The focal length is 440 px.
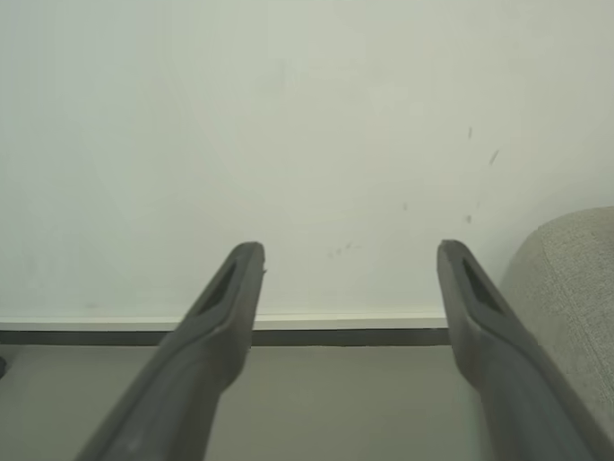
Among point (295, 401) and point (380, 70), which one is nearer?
point (380, 70)

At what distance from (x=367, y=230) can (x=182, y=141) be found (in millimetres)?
298

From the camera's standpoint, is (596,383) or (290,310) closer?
(596,383)

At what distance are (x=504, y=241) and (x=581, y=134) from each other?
181 millimetres

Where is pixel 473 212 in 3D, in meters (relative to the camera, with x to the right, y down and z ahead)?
(0.242, -0.027, 0.607)

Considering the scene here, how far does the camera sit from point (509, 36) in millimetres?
491

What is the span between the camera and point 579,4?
0.457m

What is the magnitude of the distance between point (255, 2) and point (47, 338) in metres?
0.786

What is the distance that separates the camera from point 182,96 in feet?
2.043

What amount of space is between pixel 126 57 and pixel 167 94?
66mm

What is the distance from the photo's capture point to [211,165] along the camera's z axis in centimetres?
66.6

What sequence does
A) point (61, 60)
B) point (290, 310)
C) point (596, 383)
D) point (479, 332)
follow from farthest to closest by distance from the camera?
point (290, 310), point (61, 60), point (596, 383), point (479, 332)

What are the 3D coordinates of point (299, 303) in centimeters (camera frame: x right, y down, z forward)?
(-1.2, 12.8, 76.2)

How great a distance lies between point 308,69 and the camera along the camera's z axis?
565mm

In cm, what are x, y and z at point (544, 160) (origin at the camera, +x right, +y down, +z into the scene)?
(31.9, -9.5, 54.9)

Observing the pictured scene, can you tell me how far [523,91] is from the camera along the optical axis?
0.515 m

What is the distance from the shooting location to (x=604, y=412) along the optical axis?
0.267 meters

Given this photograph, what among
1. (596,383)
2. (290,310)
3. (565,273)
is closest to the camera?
(596,383)

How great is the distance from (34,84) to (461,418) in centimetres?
78.8

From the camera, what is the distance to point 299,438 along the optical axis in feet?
2.158

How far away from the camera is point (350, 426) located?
654 mm

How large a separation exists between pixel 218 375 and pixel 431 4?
52.9 cm

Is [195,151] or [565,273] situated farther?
[195,151]
